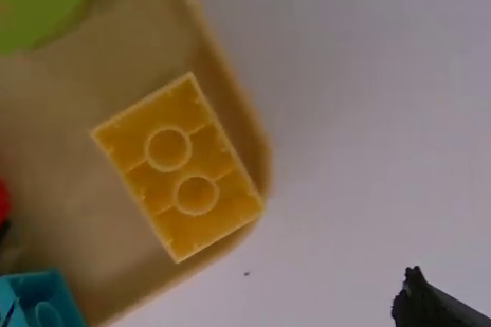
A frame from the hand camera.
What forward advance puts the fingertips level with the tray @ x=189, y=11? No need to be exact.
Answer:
6 cm.
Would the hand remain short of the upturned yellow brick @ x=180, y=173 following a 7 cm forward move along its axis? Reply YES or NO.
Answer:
NO.
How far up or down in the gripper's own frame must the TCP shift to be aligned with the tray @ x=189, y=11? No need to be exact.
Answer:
Up: 6 cm.
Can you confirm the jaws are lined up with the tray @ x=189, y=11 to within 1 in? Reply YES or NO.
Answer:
NO.
